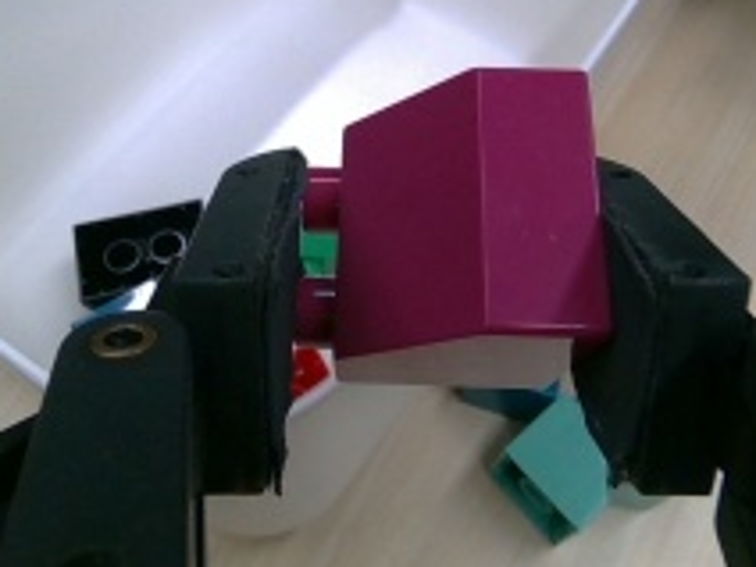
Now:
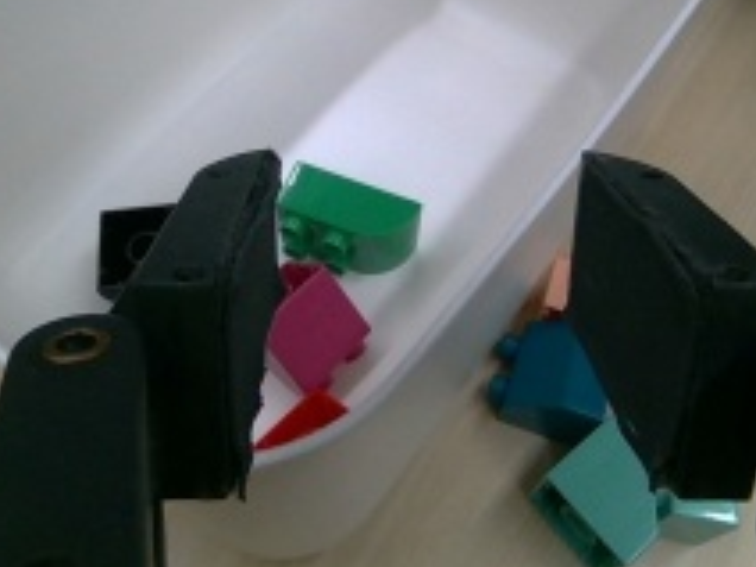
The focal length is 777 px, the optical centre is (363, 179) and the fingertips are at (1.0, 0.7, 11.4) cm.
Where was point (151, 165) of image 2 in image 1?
[125, 166]
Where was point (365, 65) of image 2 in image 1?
[330, 66]
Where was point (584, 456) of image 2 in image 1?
[539, 431]
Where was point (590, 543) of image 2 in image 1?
[546, 513]
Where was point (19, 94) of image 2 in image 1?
out of view
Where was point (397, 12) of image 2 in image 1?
[358, 14]
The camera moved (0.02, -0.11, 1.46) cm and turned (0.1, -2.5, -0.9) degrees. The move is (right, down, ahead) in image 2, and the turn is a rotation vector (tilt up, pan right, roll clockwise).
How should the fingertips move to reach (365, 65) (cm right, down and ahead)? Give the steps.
Same point in image 1: (330, 66)
Lens distortion: small
Corrected for the turn = (330, 66) rotated by (-0.1, 2.5, 0.9) degrees = (366, 67)
Disparity in y = 67 - 65 = 2 px, too small to triangulate
Estimated depth ≈ 34.4 cm
Right of the camera = (x - centre x) * depth / focal length = (365 - 363) * 34.4 / 777 = 0.1 cm
Down from the camera = (y - centre y) * depth / focal length = (65 - 179) * 34.4 / 777 = -5.0 cm
Offset = (right, down, depth) - fingertips = (0.1, -5.0, 34.4) - (1.0, 0.7, 11.4) = (-0.9, -5.7, 23.0) cm
Between the fingers? no
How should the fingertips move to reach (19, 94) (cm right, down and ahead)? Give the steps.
Same point in image 1: out of view, so can't triangulate
Estimated depth ≈ 26.1 cm
Right of the camera = (x - centre x) * depth / focal length = (19 - 363) * 26.1 / 777 = -11.6 cm
Down from the camera = (y - centre y) * depth / focal length = (94 - 179) * 26.1 / 777 = -2.9 cm
Offset = (right, down, depth) - fingertips = (-11.6, -2.9, 26.1) - (1.0, 0.7, 11.4) = (-12.6, -3.6, 14.7) cm
Between the fingers? no
